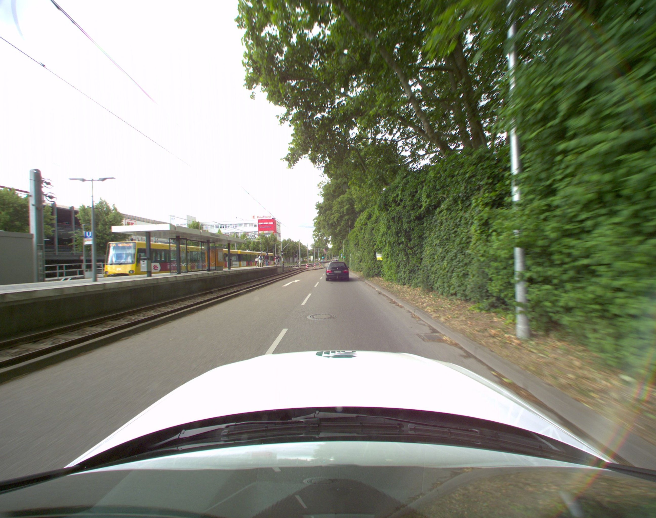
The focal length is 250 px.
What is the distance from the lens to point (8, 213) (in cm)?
2341

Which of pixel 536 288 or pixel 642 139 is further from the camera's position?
pixel 536 288

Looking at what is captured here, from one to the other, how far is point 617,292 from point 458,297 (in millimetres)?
4536

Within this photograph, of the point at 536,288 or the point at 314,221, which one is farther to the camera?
the point at 314,221

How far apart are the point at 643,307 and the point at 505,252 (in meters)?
1.98

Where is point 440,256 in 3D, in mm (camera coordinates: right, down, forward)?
(3453, -20, 7846)

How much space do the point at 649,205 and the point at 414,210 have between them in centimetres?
714

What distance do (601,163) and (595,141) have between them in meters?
0.23

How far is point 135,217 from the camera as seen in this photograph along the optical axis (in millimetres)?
49722

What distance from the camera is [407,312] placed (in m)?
7.10

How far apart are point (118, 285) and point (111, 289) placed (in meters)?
0.22

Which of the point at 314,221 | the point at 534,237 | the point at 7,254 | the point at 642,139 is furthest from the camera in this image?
the point at 314,221

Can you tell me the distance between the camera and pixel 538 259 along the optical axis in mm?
3640

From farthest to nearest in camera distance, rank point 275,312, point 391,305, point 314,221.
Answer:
1. point 314,221
2. point 391,305
3. point 275,312

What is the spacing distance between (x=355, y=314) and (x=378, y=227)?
8350 millimetres

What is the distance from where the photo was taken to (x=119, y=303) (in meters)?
9.33

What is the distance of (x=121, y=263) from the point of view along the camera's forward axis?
731 inches

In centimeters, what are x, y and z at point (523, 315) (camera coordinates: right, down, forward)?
(334, 100, 430)

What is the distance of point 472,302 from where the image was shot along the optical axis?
21.1ft

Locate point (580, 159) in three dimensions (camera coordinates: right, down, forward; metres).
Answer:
(2.45, -0.96, 2.42)

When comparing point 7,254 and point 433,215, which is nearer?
point 433,215

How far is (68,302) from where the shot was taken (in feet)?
24.8

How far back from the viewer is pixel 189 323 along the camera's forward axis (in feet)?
20.4
